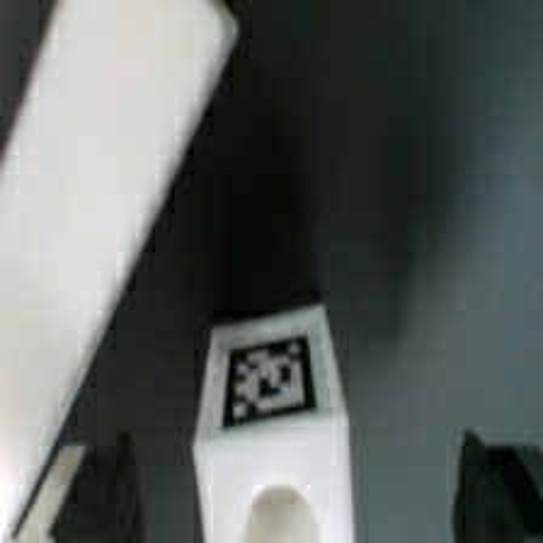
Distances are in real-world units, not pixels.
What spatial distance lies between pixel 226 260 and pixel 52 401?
1.92 inches

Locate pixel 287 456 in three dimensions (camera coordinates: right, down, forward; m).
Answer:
(0.002, 0.019, 0.070)

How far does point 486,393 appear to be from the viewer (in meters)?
0.11

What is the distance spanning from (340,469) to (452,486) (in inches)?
2.49

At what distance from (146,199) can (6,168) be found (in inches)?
1.24

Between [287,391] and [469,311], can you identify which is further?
[469,311]

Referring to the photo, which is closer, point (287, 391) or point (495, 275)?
point (287, 391)

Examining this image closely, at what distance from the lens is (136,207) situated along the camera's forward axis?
90mm

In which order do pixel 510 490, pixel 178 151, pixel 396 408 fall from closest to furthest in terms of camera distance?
pixel 510 490 < pixel 178 151 < pixel 396 408

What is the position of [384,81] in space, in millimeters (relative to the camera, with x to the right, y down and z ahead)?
(27, -26, 94)

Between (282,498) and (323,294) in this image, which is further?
(323,294)

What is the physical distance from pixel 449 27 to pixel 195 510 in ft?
0.33

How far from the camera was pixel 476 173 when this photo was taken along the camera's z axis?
3.87 inches

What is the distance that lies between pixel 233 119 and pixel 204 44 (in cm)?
1.3

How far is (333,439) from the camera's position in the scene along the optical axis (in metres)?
0.07

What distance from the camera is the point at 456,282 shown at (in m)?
0.10

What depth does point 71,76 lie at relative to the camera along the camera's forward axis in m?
0.08

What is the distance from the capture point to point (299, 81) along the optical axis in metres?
0.09

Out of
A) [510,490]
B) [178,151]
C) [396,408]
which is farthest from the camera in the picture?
[396,408]

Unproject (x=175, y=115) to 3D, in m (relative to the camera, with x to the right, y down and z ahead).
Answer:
(-0.023, -0.019, 0.087)

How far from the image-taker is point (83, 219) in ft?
0.29

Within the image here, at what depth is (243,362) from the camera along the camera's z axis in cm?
8.7
